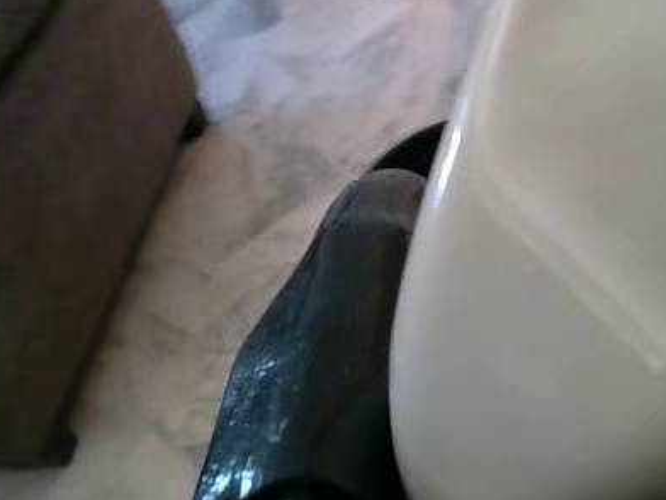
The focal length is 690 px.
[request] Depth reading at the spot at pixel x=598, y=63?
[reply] It's roughly 2.2 inches from the lens.
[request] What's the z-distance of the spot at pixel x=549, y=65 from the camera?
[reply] Depth: 2.3 inches.
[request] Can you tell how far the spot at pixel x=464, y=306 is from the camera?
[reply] 2.6 inches or so.
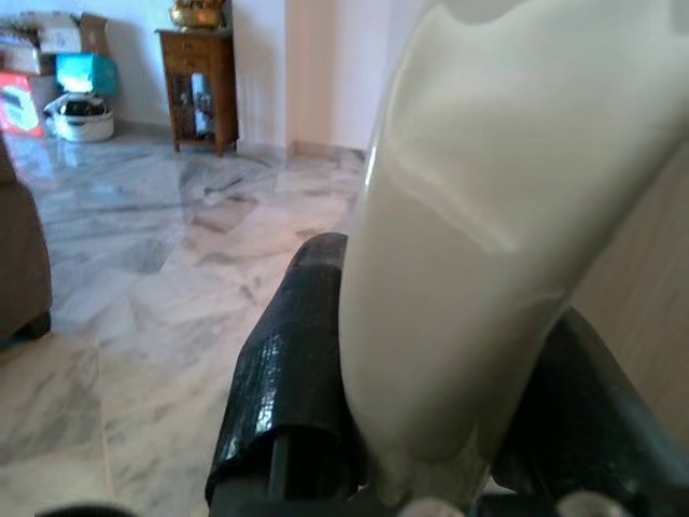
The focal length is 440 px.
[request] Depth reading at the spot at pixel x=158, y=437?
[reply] It's roughly 35.9 inches from the lens.
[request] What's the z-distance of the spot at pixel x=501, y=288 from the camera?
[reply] Depth: 2.4 inches.
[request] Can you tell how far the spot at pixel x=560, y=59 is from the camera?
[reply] 2.2 inches or so.
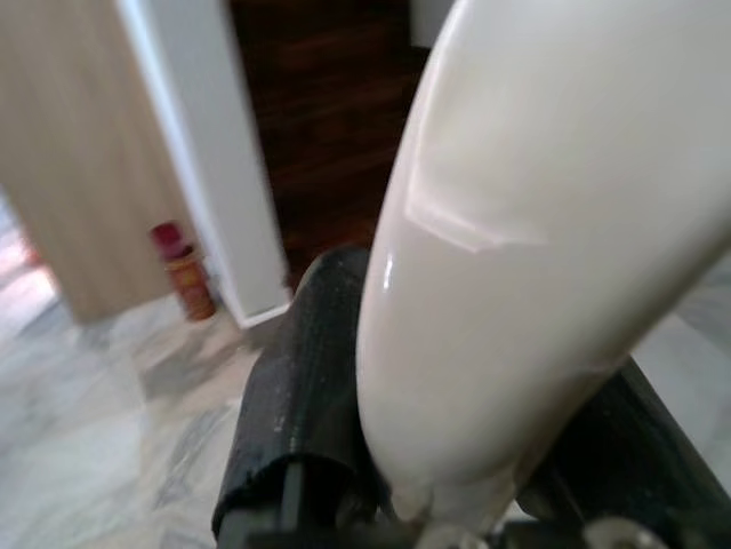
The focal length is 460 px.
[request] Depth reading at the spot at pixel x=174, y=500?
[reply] It's roughly 35.9 inches from the lens.
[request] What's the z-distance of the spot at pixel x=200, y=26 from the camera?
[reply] Depth: 33.5 inches.
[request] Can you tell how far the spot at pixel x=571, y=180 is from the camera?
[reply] 2.1 inches or so.
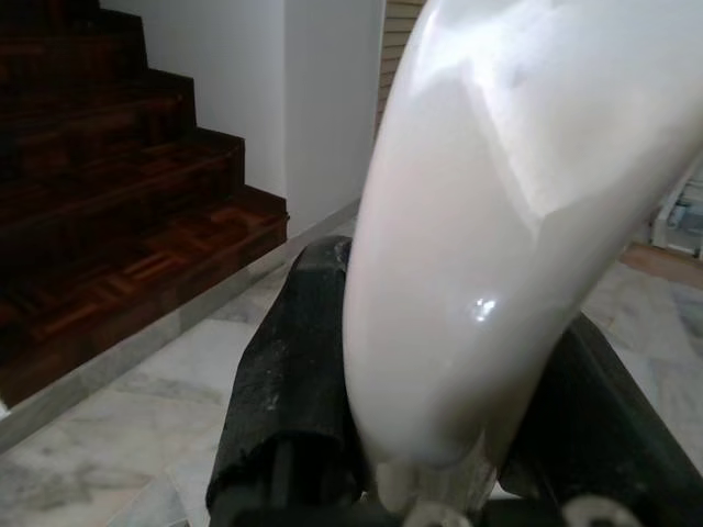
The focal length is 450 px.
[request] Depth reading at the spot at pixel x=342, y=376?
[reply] It's roughly 2.4 inches from the lens.
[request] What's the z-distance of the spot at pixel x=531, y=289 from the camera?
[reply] Depth: 2.4 inches.
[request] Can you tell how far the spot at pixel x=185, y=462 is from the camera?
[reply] 34.4 inches or so.
